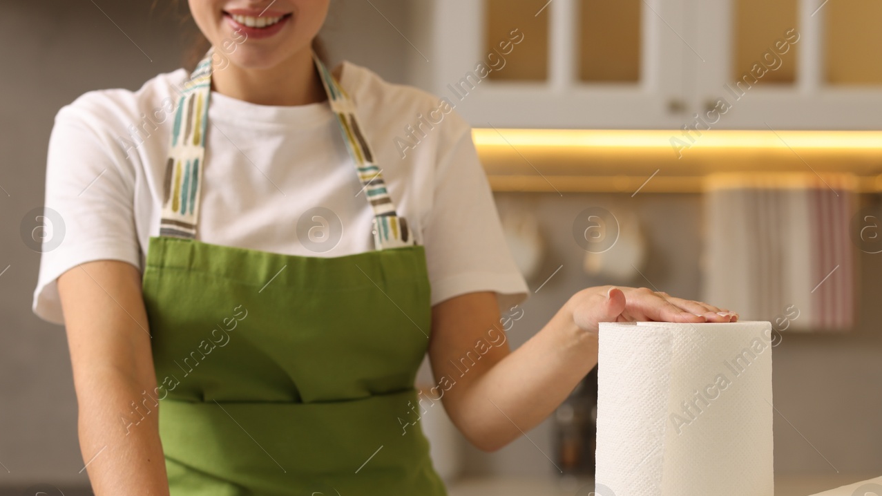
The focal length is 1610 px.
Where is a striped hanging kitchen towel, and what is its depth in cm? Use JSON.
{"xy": [782, 248], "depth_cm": 222.2}
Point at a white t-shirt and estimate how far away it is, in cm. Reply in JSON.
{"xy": [271, 182], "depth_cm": 140.0}
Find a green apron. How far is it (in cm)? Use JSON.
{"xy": [293, 394], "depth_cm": 137.4}
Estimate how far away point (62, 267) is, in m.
1.288
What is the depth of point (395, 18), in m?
2.185
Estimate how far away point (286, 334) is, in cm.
135.0
